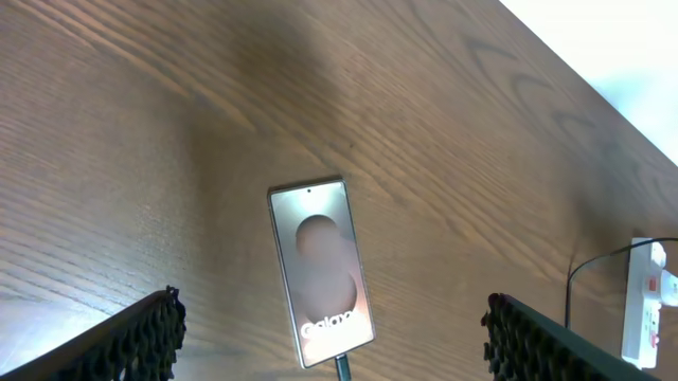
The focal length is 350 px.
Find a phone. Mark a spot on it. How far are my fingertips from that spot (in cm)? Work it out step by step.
Where the fingertips would meet: at (338, 312), depth ≈ 9.5 cm
Phone: at (323, 276), depth ≈ 32.3 cm
Ahead = object depth − fingertip depth = 32.3 − 9.5 = 22.8 cm
Right of the fingertips ≈ -1.6 cm
Down from the fingertips ≈ 4.7 cm
Straight-line distance = √(ahead² + right² + down²) = √(22.8² + (-1.6)² + 4.7²) = 23.3 cm
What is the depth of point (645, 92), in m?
0.574
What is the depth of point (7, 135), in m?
0.239
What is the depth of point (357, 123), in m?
0.370
